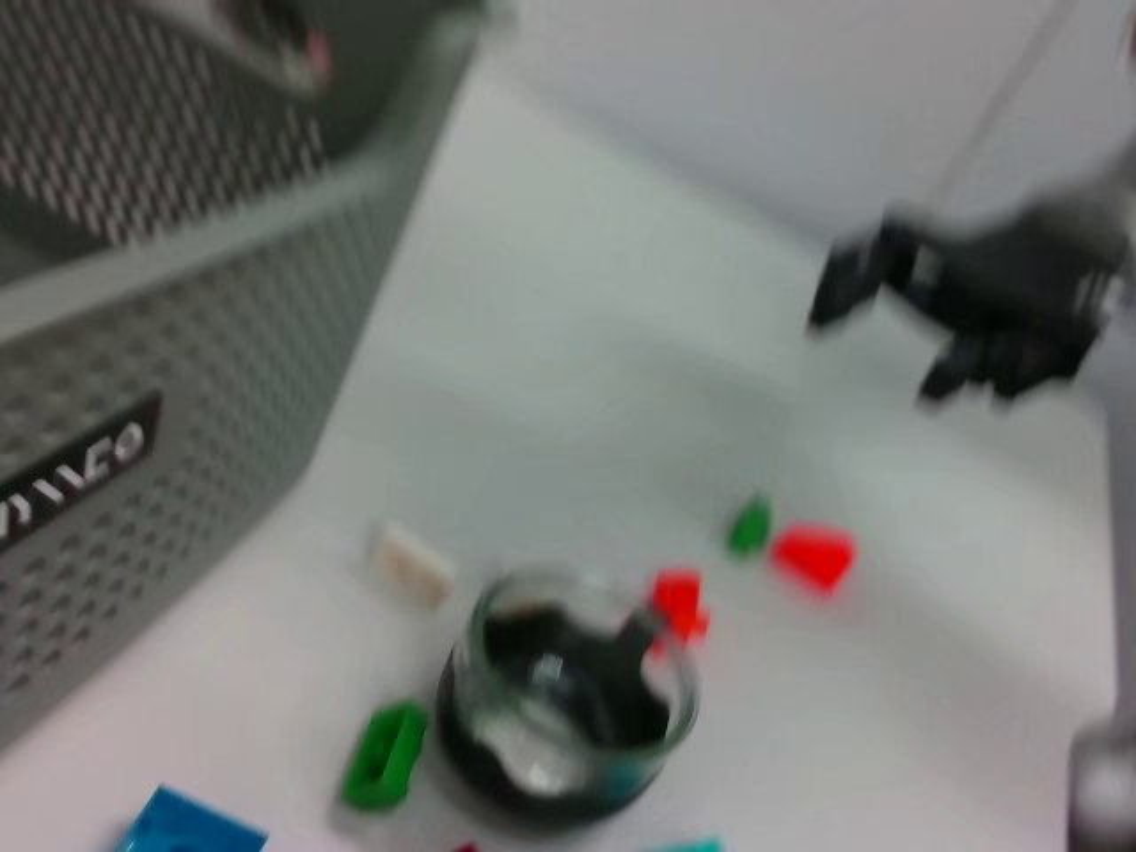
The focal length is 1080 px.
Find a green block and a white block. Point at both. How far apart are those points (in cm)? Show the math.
Green block: at (387, 755), depth ~ 31.9 cm
White block: at (412, 561), depth ~ 38.7 cm
Difference across the image ~ 4.9 cm
Depth difference = 38.7 - 31.9 = 6.8 cm
Total distance = sqrt(difference across the image**2 + depth difference**2) = sqrt(4.9**2 + 6.8**2) = 8.4 cm
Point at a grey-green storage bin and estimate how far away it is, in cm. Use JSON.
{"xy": [194, 336], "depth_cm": 24.8}
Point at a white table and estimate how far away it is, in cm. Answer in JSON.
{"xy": [588, 391], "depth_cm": 54.3}
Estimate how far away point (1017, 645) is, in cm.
51.2
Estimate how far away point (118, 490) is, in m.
0.26
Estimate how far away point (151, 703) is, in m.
0.32
